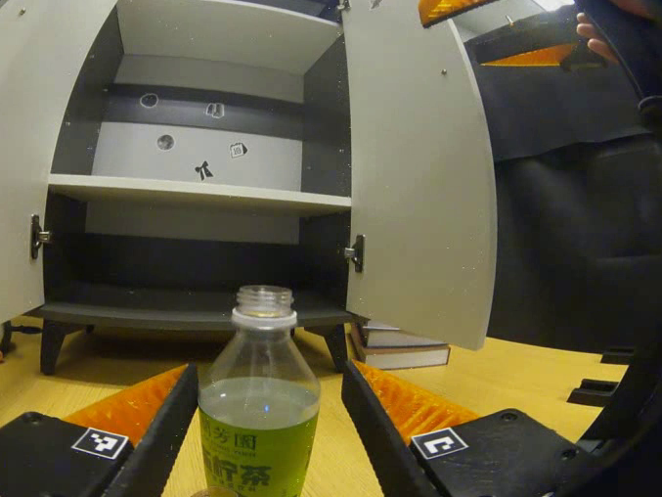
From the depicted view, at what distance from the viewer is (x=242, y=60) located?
23.71 inches

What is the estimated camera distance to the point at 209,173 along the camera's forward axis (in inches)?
24.70

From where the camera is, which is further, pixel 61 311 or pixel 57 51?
pixel 61 311

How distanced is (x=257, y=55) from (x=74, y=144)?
475mm

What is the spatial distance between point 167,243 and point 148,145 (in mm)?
250

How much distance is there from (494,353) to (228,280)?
606mm

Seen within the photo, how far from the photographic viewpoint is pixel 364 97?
0.441m

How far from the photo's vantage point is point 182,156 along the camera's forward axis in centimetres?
59.1

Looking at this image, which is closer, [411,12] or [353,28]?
[411,12]

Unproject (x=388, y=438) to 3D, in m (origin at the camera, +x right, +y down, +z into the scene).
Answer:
(0.023, 0.074, 0.088)

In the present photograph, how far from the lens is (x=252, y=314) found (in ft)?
0.438

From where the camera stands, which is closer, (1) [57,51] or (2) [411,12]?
(1) [57,51]

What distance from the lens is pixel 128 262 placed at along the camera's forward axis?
525 mm

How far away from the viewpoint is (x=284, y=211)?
55.8 centimetres

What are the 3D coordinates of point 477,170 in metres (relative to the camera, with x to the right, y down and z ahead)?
(0.144, -0.080, 0.269)

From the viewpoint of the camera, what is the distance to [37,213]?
0.777 feet

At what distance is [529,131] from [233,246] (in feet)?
3.436

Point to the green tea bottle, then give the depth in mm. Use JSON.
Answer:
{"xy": [259, 430], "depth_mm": 114}
